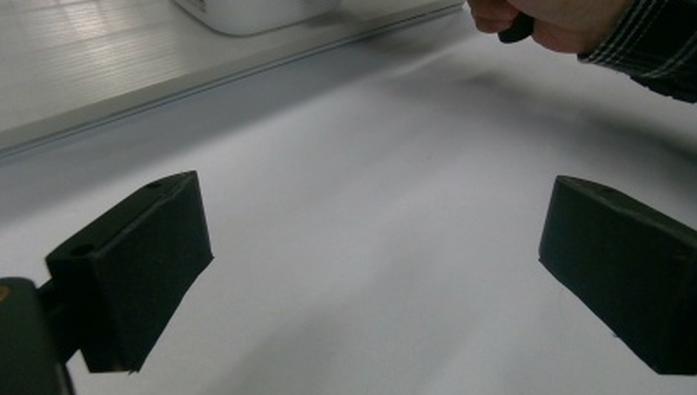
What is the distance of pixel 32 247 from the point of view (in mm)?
151

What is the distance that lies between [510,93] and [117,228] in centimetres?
27.9

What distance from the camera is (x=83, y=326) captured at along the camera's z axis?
2.45 inches

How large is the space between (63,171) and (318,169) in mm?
125

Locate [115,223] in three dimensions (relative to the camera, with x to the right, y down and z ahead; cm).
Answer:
(-4.3, 0.5, 6.8)

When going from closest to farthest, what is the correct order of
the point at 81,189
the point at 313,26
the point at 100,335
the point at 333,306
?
the point at 100,335, the point at 333,306, the point at 81,189, the point at 313,26

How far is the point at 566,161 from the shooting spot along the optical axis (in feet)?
0.754

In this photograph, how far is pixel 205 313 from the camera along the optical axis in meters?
0.141

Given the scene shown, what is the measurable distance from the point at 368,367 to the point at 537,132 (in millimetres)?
196

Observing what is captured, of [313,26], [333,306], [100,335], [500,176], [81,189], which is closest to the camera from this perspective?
[100,335]

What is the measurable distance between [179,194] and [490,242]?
0.148 m

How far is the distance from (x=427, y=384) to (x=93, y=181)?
176 mm

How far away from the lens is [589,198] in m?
0.080

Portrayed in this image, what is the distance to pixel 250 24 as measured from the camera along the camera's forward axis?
242mm

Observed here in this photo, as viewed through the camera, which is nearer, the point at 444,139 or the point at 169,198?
the point at 169,198

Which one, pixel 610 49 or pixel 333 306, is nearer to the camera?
pixel 333 306

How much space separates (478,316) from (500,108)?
0.164 meters

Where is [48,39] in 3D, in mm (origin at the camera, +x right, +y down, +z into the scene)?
(-185, -97, 224)

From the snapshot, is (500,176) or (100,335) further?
(500,176)

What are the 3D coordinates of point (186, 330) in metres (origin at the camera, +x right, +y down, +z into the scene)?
(-0.061, 0.050, 0.137)

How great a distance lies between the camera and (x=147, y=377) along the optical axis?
12.5cm

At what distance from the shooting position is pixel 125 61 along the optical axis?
0.715 ft

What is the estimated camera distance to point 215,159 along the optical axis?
0.639ft
